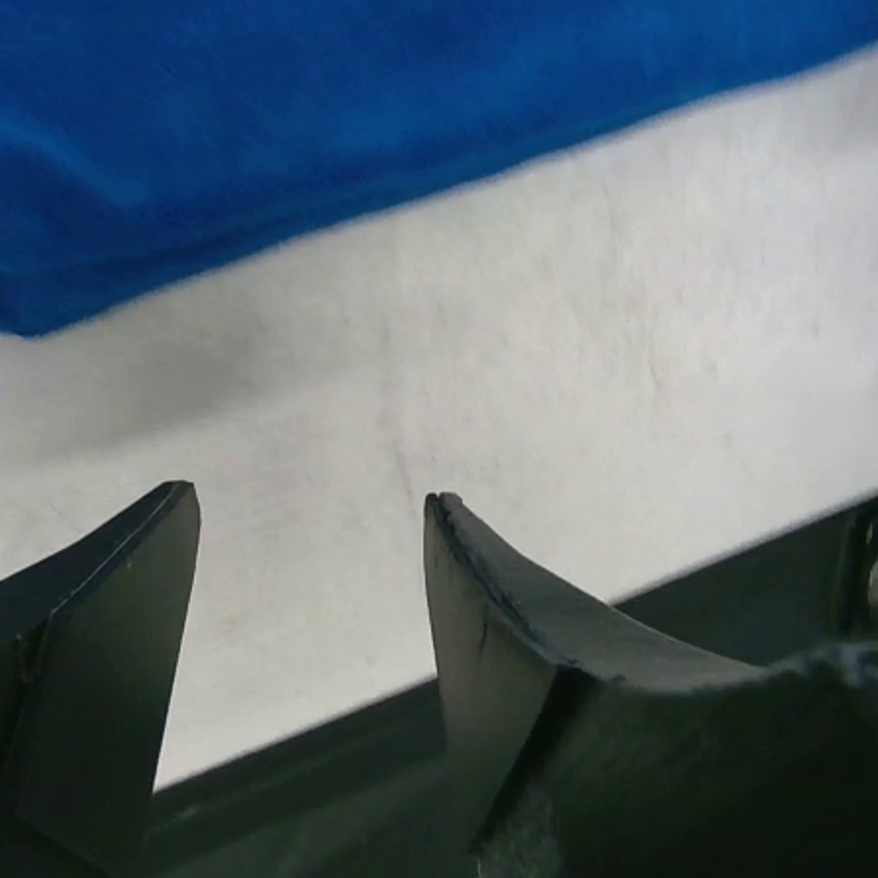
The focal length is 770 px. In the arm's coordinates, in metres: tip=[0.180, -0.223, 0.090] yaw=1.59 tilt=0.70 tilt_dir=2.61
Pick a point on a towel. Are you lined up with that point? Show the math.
Towel: at (65, 124)
Spot straight below the gripper: (208, 402)
Offset right in the image ≈ -0.033 m
Offset up in the image ≈ 0.073 m
Image right, in the arm's axes = (cos(yaw), sin(yaw)) = (cos(1.59), sin(1.59)) = (-0.019, 1.000)
Image up, in the arm's axes = (-sin(yaw), cos(yaw)) = (-1.000, -0.019)
Move = offset right × image right + offset up × image up = -0.033 × (-0.019, 1.000) + 0.073 × (-1.000, -0.019) = (-0.072, -0.034) m
Target = tip + move = (0.180, -0.223) + (-0.072, -0.034) = (0.108, -0.257) m
Length of the move = √((-0.072)² + (-0.034)²) = 0.080 m
Lined up (within 0.02 m)? 0.080 ≥ 0.02, so no
